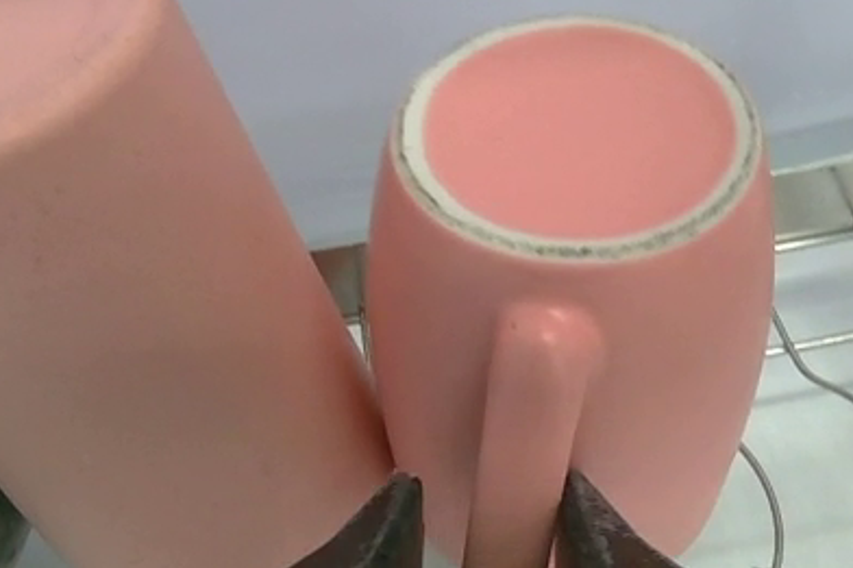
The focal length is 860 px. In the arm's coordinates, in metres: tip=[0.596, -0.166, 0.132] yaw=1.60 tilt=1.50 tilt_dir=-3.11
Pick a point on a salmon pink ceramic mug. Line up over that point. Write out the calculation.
Salmon pink ceramic mug: at (571, 262)
Spot straight below the gripper: (493, 492)
Offset right in the image ~ 0.012 m
Offset up in the image ~ 0.013 m
Image right, in the arm's axes = (cos(yaw), sin(yaw)) = (cos(1.60), sin(1.60)) = (-0.029, 1.000)
Image up, in the arm's axes = (-sin(yaw), cos(yaw)) = (-1.000, -0.029)
Move = offset right * image right + offset up * image up = 0.012 * (-0.029, 1.000) + 0.013 * (-1.000, -0.029) = (-0.013, 0.012) m
Target = tip + move = (0.596, -0.166) + (-0.013, 0.012) = (0.583, -0.154) m
Length of the move = sqrt((-0.013)**2 + 0.012**2) = 0.018 m
Already lined up (within 0.02 m)? 0.018 < 0.02, so yes
